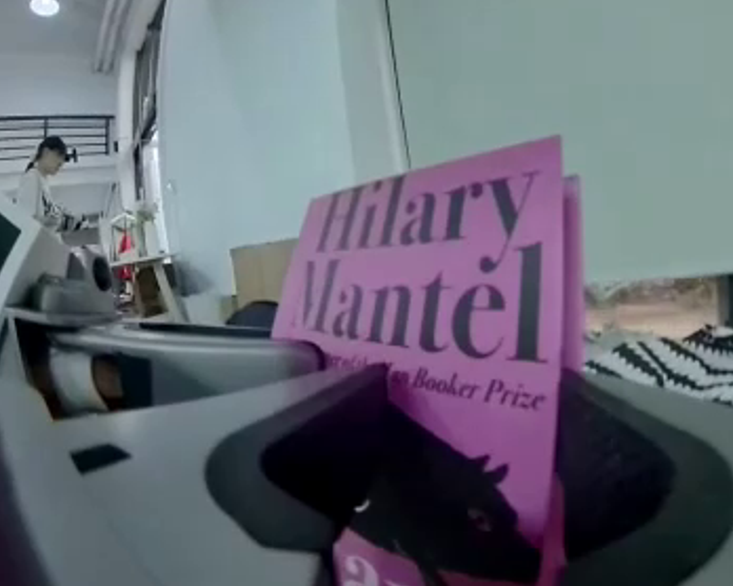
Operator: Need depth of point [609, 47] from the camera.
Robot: Somewhere near 424 millimeters.
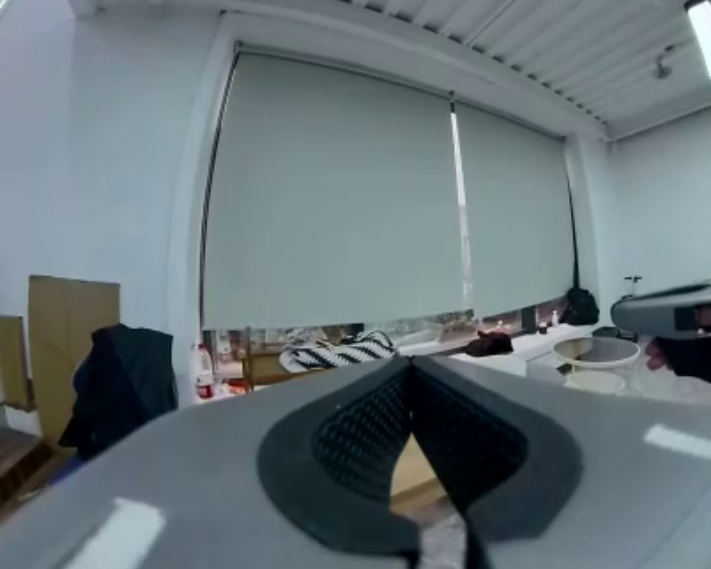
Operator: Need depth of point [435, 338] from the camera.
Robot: Somewhere near 2077 millimeters.
